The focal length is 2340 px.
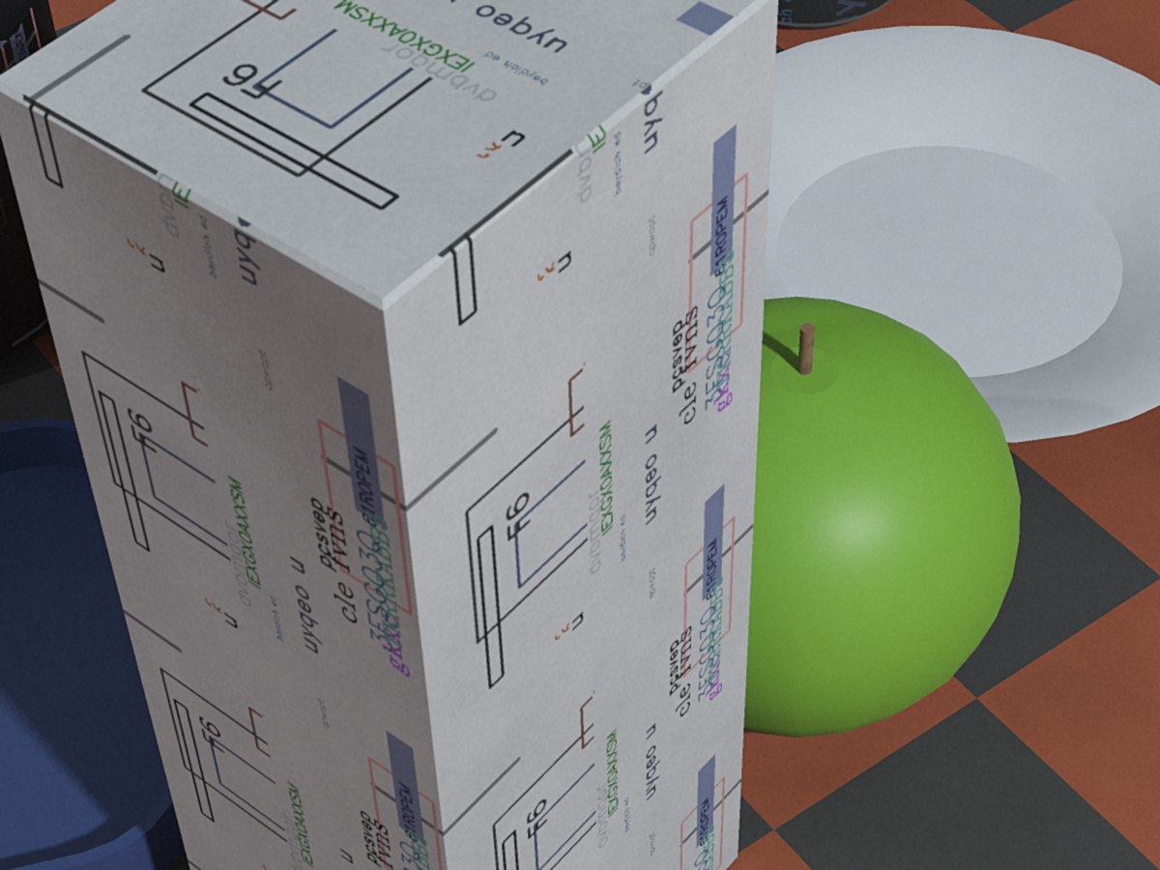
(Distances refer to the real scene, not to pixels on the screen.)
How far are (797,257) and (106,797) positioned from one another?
0.200 m

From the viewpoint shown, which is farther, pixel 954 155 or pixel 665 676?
pixel 954 155

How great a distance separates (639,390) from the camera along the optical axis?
1.007ft

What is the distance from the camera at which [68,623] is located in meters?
0.463

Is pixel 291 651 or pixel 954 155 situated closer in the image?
pixel 291 651

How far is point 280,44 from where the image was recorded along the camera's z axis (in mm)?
281

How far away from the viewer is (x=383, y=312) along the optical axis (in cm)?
25.0

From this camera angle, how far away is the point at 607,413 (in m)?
0.303

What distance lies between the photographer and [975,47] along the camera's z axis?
56.5 cm

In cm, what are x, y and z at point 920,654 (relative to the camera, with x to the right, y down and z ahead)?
(5.9, 3.8, 40.5)

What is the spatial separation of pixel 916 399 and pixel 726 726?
0.066 metres

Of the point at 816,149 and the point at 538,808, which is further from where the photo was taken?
the point at 816,149

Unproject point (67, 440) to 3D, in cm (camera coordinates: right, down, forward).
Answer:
(-10.7, 0.1, 48.7)

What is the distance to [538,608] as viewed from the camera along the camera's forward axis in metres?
0.313

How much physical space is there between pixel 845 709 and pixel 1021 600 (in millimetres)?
71

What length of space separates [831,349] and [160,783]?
0.149 meters

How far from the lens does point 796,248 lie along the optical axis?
533 millimetres
